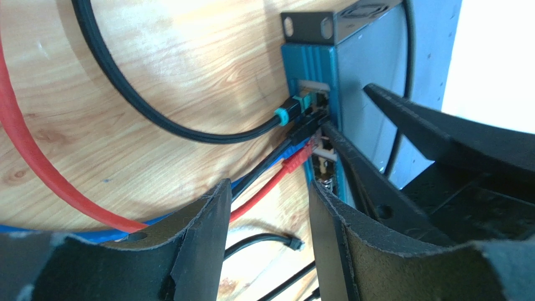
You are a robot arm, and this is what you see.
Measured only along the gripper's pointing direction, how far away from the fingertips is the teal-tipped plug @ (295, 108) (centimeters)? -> 6.9 centimeters.
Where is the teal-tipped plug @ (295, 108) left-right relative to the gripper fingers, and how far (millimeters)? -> Right 18 millimeters.
